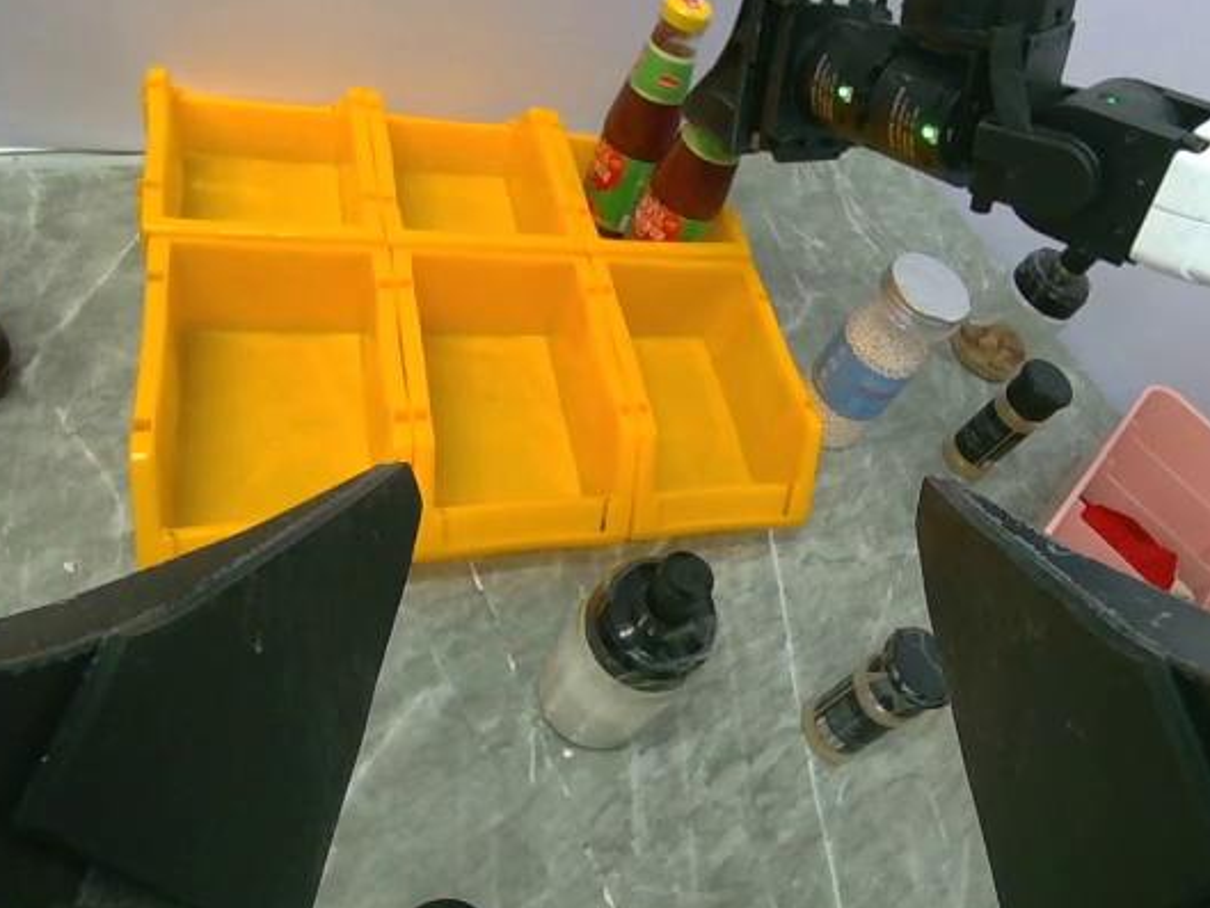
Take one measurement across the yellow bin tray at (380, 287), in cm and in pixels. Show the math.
Physical span ≈ 35.9 cm
Edge pixels: (145, 317), (774, 317)
Apparent span = 774 - 145 = 629 px
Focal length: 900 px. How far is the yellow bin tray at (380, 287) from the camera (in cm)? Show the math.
Distance = focal length · physical span / apparent span = 900 · 35.9 / 629 = 51.4 cm
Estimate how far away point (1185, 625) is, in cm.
8.5
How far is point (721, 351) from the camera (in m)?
0.64
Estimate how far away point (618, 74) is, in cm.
72.4
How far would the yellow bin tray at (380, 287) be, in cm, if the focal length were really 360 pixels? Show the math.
Distance = focal length · physical span / apparent span = 360 · 35.9 / 629 = 20.5 cm
